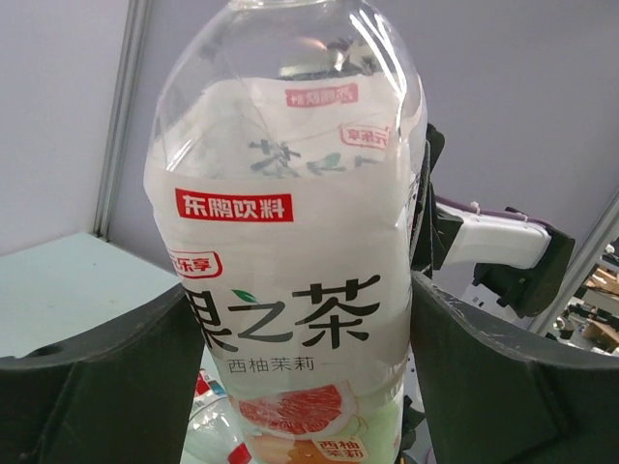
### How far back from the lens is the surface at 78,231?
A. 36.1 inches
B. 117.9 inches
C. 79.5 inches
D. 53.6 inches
A

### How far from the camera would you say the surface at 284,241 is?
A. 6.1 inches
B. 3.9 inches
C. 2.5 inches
B

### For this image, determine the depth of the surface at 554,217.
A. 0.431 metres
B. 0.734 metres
B

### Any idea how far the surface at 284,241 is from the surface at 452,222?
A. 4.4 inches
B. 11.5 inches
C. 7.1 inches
B

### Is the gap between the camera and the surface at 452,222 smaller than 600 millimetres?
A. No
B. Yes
B

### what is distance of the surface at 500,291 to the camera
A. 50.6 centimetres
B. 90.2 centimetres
A

